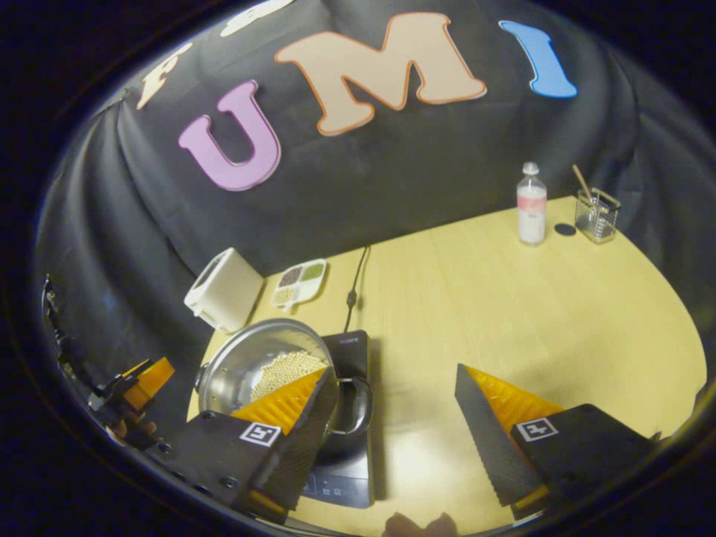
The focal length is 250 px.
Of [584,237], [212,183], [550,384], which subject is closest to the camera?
[550,384]

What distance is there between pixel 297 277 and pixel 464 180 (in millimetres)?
500

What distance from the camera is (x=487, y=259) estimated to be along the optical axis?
1.434 feet

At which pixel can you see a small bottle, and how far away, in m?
[532,204], 0.339 m

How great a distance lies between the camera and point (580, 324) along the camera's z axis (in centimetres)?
23.8

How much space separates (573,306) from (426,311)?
10.41 inches

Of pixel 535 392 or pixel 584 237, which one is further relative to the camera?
pixel 584 237

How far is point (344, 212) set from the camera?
57.0 cm

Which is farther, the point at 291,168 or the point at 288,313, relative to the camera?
the point at 288,313

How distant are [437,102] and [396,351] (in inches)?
21.18

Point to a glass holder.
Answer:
[596,216]

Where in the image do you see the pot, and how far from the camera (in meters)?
(244, 370), 0.343 meters

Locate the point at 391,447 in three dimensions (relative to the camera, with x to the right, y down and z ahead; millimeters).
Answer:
(32, 275, 237)

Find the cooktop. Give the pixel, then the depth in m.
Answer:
[351,347], 0.342 m

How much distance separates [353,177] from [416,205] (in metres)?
0.17

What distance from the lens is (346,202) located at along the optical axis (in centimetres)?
54.8

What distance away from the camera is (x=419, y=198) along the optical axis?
20.95 inches

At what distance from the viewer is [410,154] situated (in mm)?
447

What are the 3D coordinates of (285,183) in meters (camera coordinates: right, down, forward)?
(-0.174, -0.222, 0.508)

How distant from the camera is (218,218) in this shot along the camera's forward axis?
0.57 metres

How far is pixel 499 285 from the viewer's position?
0.38 m
